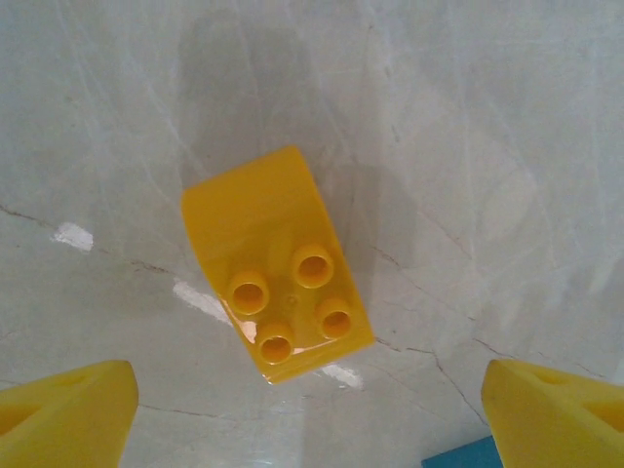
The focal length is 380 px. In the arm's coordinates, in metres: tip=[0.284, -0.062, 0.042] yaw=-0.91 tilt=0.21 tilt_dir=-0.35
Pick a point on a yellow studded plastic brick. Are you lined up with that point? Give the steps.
Yellow studded plastic brick: at (267, 249)
Spot straight below the gripper: (302, 355)
Error right in the picture ≈ -0.008 m
Error up in the picture ≈ 0.032 m
Picture right, in the arm's axes = (cos(yaw), sin(yaw)) = (cos(-0.91), sin(-0.91)) = (0.614, -0.790)
Picture up, in the arm's axes = (-sin(yaw), cos(yaw)) = (0.790, 0.614)
Move = error right × picture right + error up × picture up = -0.008 × (0.614, -0.790) + 0.032 × (0.790, 0.614) = (0.020, 0.026) m
Target = tip + move = (0.284, -0.062) + (0.020, 0.026) = (0.304, -0.036) m
Length of the move = √(0.020² + 0.026²) = 0.033 m
Lined up (within 0.02 m)? 0.033 ≥ 0.02, so no
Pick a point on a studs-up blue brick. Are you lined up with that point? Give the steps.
Studs-up blue brick: at (480, 453)
Spot straight below the gripper: (302, 355)
Error right in the picture ≈ 0.070 m
Error up in the picture ≈ -0.065 m
Picture right, in the arm's axes = (cos(yaw), sin(yaw)) = (cos(-0.91), sin(-0.91)) = (0.614, -0.790)
Picture up, in the arm's axes = (-sin(yaw), cos(yaw)) = (0.790, 0.614)
Move = error right × picture right + error up × picture up = 0.070 × (0.614, -0.790) + (-0.065) × (0.790, 0.614) = (-0.008, -0.095) m
Target = tip + move = (0.284, -0.062) + (-0.008, -0.095) = (0.276, -0.157) m
Length of the move = √((-0.008)² + (-0.095)²) = 0.095 m
Lined up (within 0.02 m)? 0.095 ≥ 0.02, so no
